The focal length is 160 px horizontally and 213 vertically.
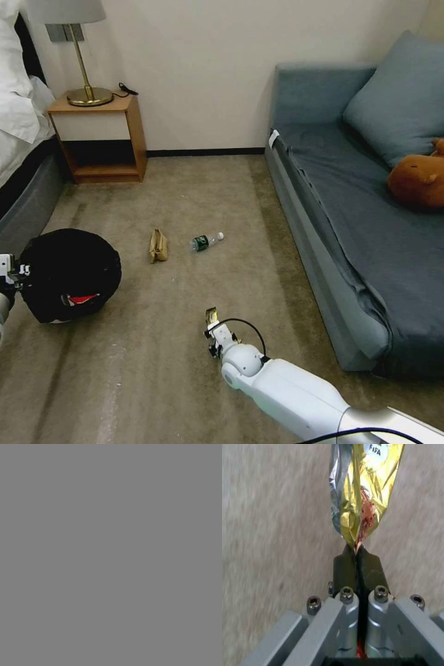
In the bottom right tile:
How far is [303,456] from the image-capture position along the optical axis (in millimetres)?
176

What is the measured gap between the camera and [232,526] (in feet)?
0.496

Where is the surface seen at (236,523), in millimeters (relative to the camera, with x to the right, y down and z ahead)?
(-89, -22, 152)

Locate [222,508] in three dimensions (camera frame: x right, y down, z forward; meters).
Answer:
(-0.102, -0.032, 0.153)

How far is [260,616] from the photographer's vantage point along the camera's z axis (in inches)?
5.48

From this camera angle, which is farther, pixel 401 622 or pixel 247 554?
pixel 247 554

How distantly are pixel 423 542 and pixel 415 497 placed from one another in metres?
0.042

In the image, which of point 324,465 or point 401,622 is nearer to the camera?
point 401,622

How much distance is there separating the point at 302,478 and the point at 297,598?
3.64 inches

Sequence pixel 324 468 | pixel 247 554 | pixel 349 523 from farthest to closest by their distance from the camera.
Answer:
pixel 324 468 > pixel 247 554 > pixel 349 523

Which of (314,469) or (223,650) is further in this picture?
(314,469)

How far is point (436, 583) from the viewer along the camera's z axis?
168mm

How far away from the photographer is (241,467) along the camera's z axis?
6.47 inches

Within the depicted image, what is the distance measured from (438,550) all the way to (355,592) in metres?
0.131

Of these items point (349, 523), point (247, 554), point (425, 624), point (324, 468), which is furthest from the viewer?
point (324, 468)

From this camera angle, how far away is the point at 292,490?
0.167 m

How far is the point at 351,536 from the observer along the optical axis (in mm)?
123

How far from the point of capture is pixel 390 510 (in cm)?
17.8

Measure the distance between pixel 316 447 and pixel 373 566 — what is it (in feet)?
0.415

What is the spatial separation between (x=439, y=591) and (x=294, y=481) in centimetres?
17.4

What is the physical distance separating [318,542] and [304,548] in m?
0.014

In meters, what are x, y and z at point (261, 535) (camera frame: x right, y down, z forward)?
(-0.066, -0.014, 0.153)

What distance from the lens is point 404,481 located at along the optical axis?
0.189 m
